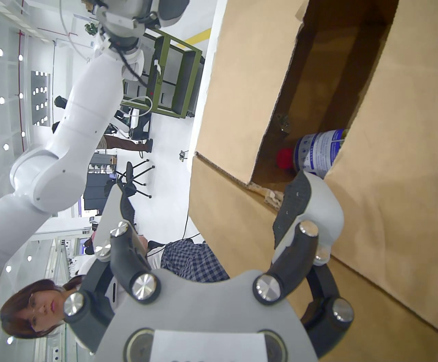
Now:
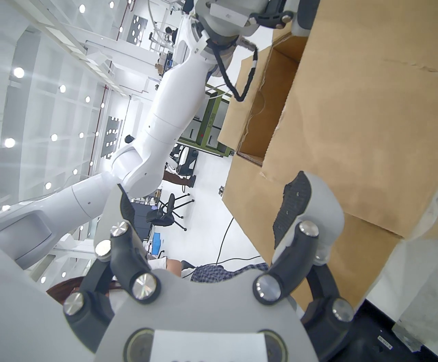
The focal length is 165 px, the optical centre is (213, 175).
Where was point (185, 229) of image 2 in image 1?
[150, 197]
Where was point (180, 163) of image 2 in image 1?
[132, 126]
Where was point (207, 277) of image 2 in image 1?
[177, 256]
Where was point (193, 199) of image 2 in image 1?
[154, 165]
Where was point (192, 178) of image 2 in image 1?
[149, 142]
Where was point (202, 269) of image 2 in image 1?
[171, 247]
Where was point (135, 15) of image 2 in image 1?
out of view
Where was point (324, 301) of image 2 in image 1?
on the gripper
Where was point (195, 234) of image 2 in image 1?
[161, 201]
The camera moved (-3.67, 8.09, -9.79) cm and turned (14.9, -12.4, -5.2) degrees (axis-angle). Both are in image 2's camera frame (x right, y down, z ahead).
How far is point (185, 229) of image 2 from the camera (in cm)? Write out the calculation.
Same point in image 1: (150, 197)
Lens distortion: small
With the camera's turn undone = (150, 197) rotated by (-14.9, 12.4, 5.2) degrees = (182, 236)
Parallax in y = 236 - 229 = 7 px, too small to triangulate
Depth ~ 313.1 cm
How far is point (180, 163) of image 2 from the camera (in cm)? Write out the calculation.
Same point in image 1: (132, 126)
Lens distortion: small
With the camera's turn undone = (132, 126) rotated by (-14.9, 12.4, 5.2) degrees = (177, 167)
Parallax in y = 167 - 163 = 4 px, too small to triangulate
Depth ~ 366.6 cm
